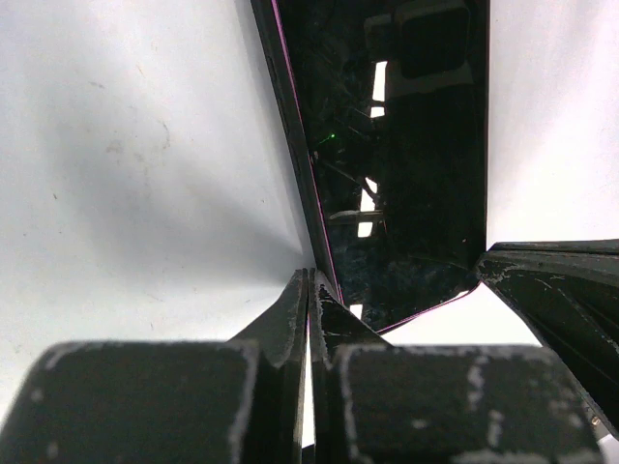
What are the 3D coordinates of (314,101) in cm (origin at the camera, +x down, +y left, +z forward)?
(-4.0, -0.1, 11.8)

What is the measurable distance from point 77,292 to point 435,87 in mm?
135

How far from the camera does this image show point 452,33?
0.127 m

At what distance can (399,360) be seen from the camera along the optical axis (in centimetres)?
3.2

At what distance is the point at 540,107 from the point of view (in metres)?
0.171

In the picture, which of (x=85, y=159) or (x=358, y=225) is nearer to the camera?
(x=85, y=159)

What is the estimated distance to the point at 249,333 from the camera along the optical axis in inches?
3.34

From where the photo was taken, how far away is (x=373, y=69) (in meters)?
0.120

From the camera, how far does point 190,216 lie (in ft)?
0.395

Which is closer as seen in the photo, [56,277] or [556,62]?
[56,277]

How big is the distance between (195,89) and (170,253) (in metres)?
0.052

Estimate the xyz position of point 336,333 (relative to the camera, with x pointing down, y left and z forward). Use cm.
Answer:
(2.4, -0.6, 8.5)

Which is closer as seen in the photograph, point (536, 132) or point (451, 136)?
point (451, 136)

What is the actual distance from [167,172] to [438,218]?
10.0 centimetres

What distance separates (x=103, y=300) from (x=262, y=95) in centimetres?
8.2

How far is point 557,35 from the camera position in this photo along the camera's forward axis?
160mm

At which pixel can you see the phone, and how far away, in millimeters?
[406, 193], 138 millimeters

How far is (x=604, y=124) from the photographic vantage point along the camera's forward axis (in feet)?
0.639
